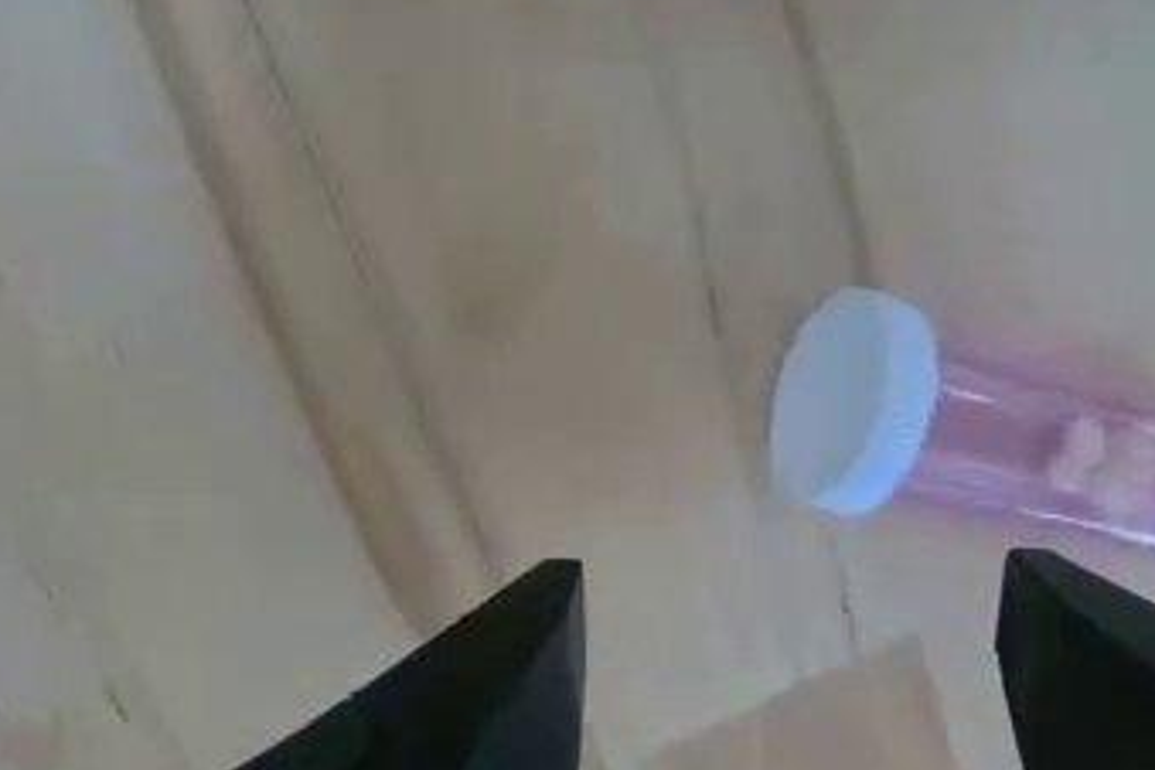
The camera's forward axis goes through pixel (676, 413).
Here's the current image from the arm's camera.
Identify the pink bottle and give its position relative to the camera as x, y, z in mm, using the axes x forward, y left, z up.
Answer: 155, -47, -9
